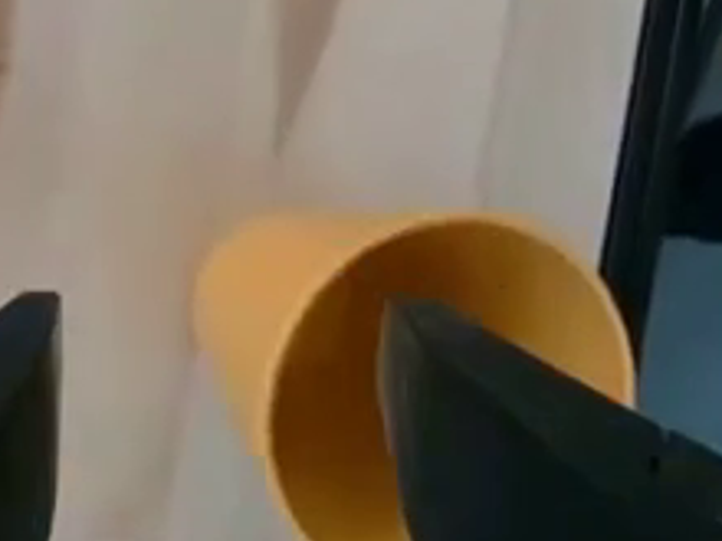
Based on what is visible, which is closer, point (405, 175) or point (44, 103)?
point (44, 103)

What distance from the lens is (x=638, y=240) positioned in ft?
1.289

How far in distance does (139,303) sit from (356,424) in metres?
0.084

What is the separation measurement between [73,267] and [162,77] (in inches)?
2.57

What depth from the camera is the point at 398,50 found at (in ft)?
1.157

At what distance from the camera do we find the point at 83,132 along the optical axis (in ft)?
1.035

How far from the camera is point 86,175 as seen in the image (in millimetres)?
318

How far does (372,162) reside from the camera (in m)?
0.355

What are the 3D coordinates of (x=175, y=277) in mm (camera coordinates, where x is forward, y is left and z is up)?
(335, 59, -2)

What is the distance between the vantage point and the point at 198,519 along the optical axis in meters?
0.351

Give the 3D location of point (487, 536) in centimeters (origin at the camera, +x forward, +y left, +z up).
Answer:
(8.8, -0.9, -2.0)

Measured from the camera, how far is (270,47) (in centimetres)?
33.5

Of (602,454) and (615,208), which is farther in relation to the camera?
(615,208)

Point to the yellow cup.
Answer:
(333, 404)

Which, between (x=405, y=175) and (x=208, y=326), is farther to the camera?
(x=405, y=175)

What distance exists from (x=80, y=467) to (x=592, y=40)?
223 millimetres

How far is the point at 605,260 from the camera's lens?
0.396m

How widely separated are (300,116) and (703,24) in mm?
144
